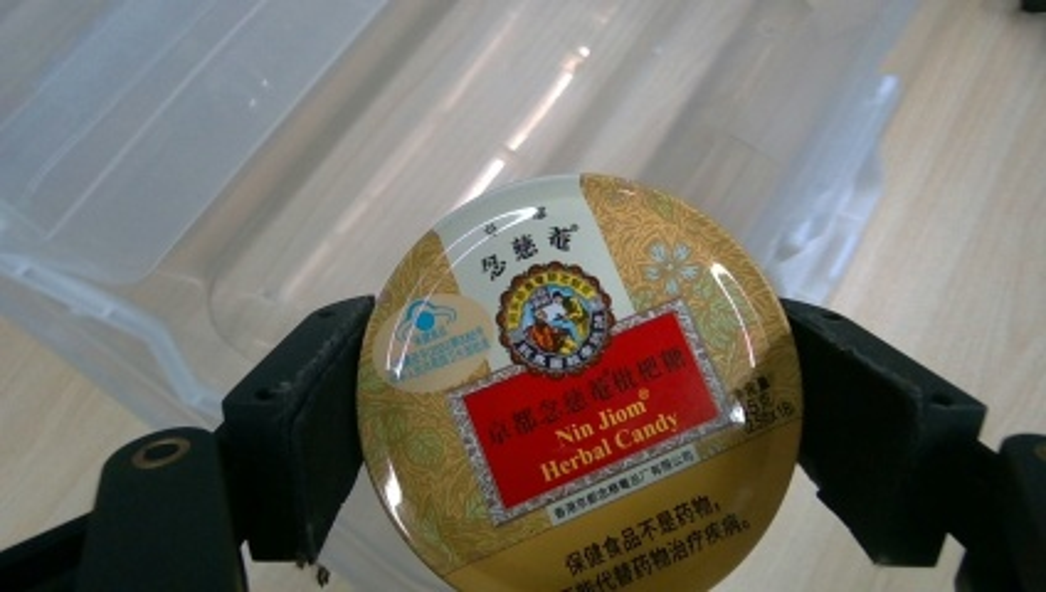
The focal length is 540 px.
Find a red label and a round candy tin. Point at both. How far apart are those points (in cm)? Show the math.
Red label: at (561, 425), depth ≈ 7.7 cm
Round candy tin: at (583, 400), depth ≈ 7.8 cm
Offset in the image plane ≈ 0.5 cm
Depth offset = 7.8 - 7.7 = 0.1 cm
Distance = sqrt(offset in the image plane^2 + depth offset^2) = sqrt(0.5^2 + 0.1^2) = 0.5 cm
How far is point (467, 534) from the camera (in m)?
0.075
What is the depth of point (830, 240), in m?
0.192
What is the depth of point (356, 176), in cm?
25.2
